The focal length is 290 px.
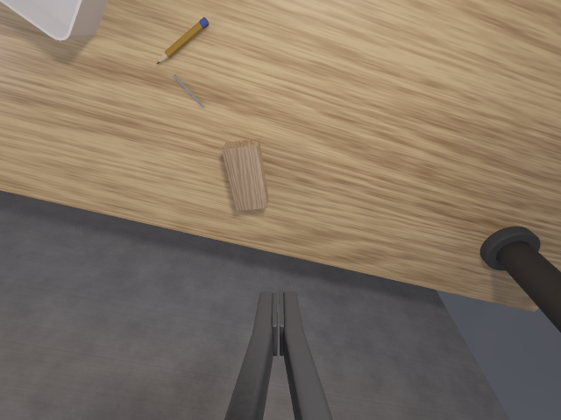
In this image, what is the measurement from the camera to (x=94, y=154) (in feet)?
1.467

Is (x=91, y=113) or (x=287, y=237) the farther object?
(x=287, y=237)

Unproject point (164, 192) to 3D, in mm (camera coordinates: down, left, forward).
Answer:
(-30, 193, 481)

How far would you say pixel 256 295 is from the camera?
2.359 ft

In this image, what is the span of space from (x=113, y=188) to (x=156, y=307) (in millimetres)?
281

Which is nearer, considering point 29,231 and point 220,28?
point 220,28

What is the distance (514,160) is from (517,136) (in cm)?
3.8

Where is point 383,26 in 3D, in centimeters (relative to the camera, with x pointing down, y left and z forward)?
(-22.4, -12.6, 35.2)

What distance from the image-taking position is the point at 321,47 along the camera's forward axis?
0.365 metres

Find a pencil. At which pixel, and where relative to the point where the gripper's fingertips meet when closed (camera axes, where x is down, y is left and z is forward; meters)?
[184,39], offset (-0.255, 0.117, 0.221)

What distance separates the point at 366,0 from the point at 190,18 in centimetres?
21.1

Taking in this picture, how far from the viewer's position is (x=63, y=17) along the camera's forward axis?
0.350 m

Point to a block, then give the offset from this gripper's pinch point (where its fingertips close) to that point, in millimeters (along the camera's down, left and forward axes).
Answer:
(245, 174), offset (-97, 50, 290)

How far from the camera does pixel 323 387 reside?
0.575 metres

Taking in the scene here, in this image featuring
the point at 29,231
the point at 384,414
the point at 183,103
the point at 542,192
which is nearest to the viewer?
the point at 183,103

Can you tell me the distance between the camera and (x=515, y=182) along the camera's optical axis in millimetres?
460

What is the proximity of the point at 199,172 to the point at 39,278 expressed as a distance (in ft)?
1.454

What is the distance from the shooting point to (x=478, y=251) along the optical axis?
0.537m

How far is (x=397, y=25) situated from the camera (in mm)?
351
